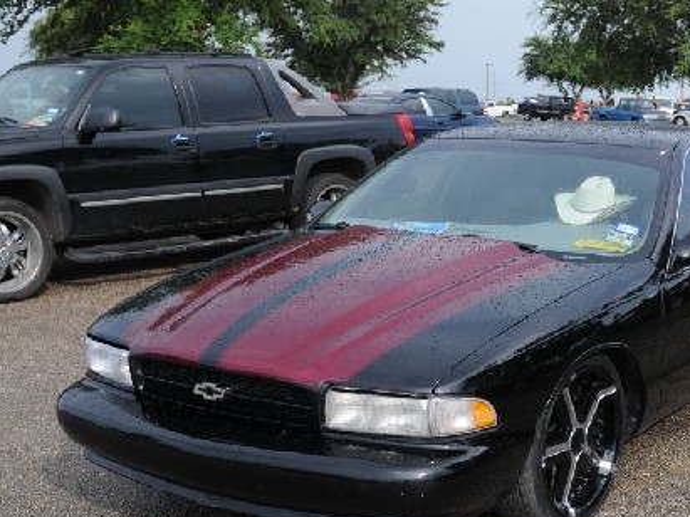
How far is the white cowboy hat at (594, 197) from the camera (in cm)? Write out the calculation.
Edge pixels: (554, 202), (634, 197)
True size ≈ 34.4 cm
Size in the image = √((634 - 554)² + (202 - 197)²) = 80 px
Focal length ≈ 1080 px
Distance = focal length × true size / size in the image = 1080 × 34.4 / 80 = 464.4 cm
